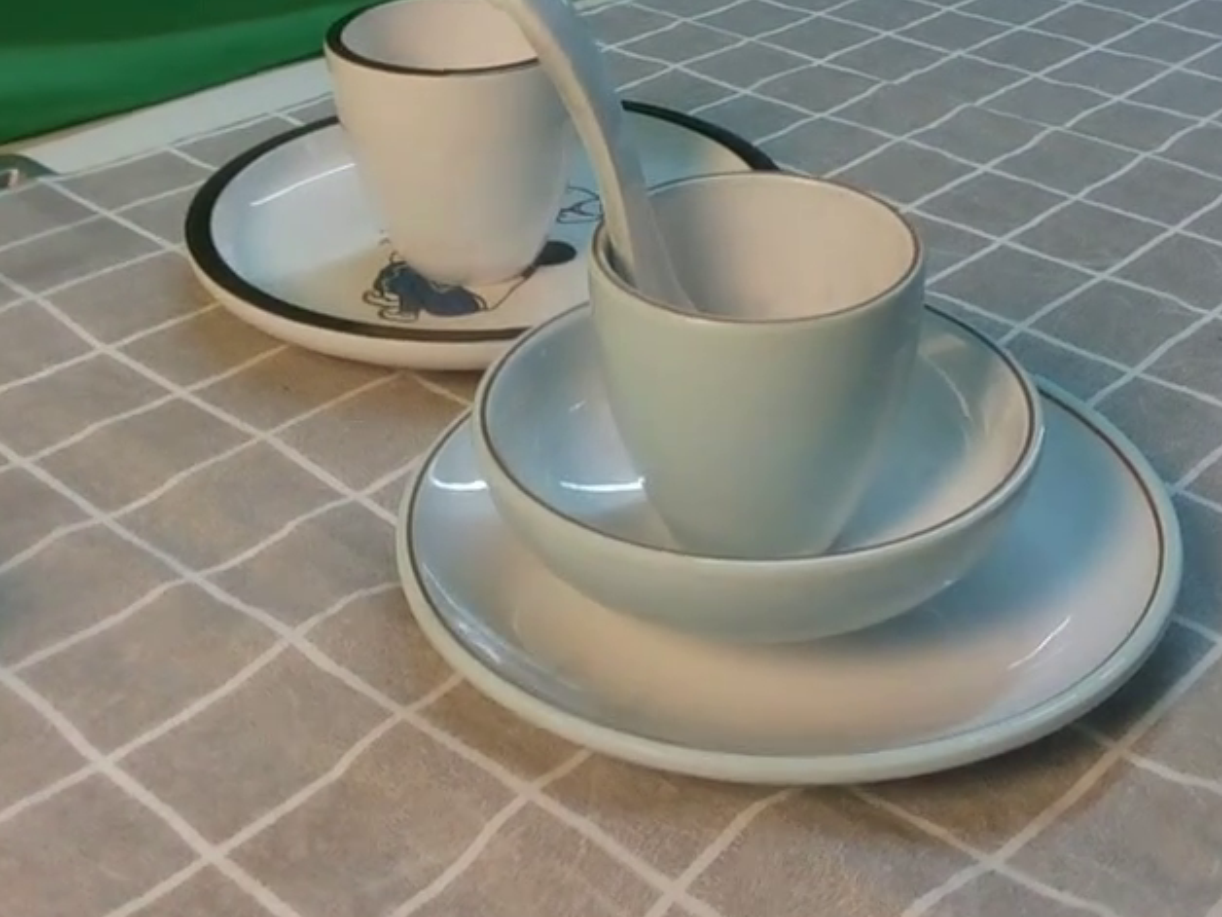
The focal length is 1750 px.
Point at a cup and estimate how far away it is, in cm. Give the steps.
Pixel: (759, 384)
Edge pixels: (604, 365), (913, 365)
Apparent size = 913 - 604 = 309 px
Actual size ≈ 6.7 cm
Depth = focal length · actual size / apparent size = 1750 · 6.7 / 309 = 37.9 cm
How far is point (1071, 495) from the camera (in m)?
0.435
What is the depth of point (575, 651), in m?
0.378
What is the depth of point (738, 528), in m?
0.390
